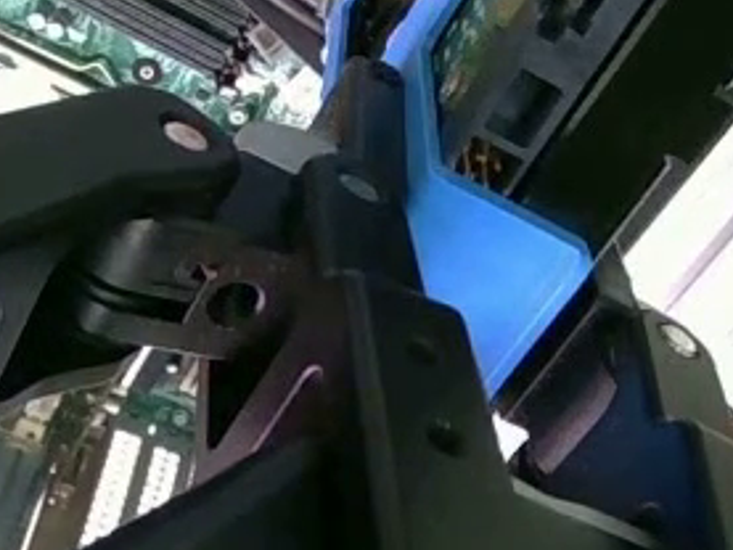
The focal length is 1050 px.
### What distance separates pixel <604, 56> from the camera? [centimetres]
About 12.7 cm.

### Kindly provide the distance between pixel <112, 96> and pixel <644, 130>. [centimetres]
About 6.5 cm.

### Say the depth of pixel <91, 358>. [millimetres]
About 111 mm.

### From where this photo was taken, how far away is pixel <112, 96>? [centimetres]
About 11.0 cm.

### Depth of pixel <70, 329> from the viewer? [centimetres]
About 10.7 cm.

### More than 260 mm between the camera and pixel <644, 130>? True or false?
False.

